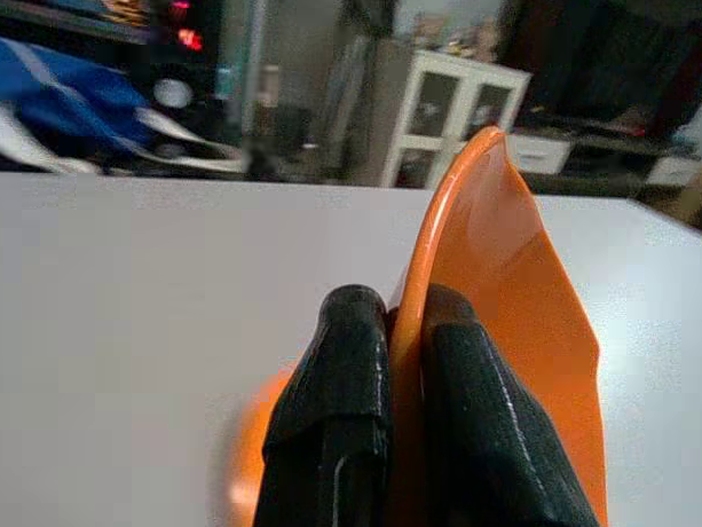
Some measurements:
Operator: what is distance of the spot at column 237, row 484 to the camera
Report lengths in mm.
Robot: Roughly 251 millimetres from the viewpoint.
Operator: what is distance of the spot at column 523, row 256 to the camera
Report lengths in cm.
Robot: About 18.1 centimetres from the camera.
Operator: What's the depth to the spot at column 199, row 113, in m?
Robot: Close to 0.903 metres.
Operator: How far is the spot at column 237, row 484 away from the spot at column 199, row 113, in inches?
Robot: Estimated: 31.7 inches.
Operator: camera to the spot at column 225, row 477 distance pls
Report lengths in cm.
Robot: Close to 25.3 centimetres.
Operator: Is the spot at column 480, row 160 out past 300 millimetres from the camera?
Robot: No
